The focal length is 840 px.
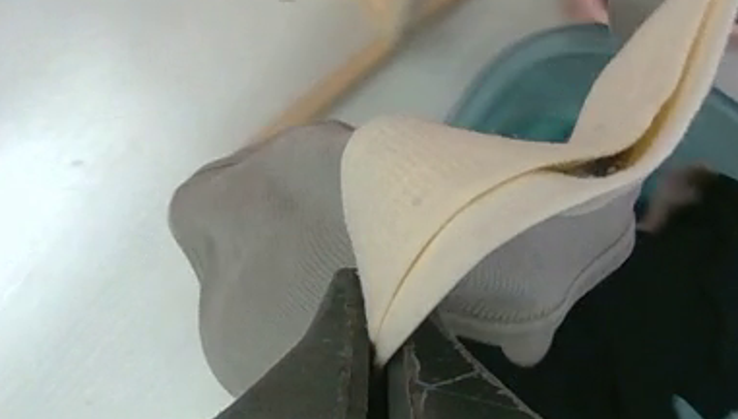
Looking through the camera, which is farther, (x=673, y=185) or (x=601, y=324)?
(x=673, y=185)

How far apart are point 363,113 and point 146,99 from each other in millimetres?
131

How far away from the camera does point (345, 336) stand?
0.109 metres

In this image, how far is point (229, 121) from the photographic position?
19.96 inches

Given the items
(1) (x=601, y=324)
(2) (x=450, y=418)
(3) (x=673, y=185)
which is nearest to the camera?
(2) (x=450, y=418)

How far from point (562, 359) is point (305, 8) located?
258mm

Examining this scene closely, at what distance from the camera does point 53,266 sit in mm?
499

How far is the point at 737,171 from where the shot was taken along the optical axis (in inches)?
18.29

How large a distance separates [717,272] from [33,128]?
39.5 cm

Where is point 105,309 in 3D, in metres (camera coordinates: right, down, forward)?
(-0.155, 0.059, 0.500)

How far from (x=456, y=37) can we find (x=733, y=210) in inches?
7.53

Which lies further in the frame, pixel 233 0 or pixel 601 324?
pixel 233 0

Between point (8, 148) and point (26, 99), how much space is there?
3.0cm

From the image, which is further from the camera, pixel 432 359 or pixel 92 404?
pixel 92 404

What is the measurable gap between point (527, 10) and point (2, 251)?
0.349 m

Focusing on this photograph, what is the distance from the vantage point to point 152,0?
0.507 m

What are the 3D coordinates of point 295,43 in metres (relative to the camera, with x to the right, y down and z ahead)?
(-0.045, -0.101, 0.511)

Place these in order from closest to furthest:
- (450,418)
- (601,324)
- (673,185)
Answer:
(450,418) < (601,324) < (673,185)

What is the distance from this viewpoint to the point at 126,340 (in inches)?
19.69

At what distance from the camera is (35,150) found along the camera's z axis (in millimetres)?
500

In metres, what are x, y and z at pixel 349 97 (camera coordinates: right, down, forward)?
(-0.011, -0.068, 0.509)

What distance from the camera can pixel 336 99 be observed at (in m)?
0.505

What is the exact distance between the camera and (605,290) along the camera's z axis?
417 mm
